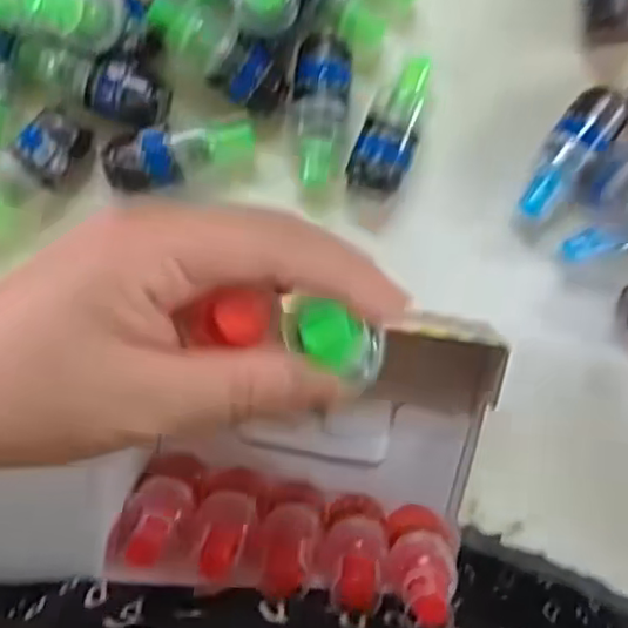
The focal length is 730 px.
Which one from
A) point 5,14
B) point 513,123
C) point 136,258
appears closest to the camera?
point 136,258

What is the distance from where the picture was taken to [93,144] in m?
0.386

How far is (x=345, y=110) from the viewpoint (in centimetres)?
38.9

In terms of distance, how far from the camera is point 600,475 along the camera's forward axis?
15.77 inches

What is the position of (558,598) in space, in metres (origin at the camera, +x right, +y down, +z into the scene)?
(0.155, 0.180, 0.460)

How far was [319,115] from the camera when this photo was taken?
14.88 inches

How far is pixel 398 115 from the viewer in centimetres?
37.8

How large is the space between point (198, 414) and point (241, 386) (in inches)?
0.55

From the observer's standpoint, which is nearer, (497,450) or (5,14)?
(5,14)

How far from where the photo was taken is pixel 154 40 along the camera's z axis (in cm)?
37.9

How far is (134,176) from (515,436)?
245mm

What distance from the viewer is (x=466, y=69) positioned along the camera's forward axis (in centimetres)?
40.3

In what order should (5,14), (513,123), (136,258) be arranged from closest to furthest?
(136,258) < (5,14) < (513,123)

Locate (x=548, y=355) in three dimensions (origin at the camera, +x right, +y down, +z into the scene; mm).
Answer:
(130, 23, 402)

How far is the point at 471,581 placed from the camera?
449 mm

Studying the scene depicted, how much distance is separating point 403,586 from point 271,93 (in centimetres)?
25.1

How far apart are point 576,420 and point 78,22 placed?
1.072 ft

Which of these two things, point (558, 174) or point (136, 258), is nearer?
point (136, 258)

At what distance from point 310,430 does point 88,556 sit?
11.9 centimetres

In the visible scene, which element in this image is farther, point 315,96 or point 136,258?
point 315,96

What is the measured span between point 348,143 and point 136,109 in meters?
0.110

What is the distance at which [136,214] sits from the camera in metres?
0.193

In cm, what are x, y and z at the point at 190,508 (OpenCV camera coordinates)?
(-5.9, 9.3, 35.2)
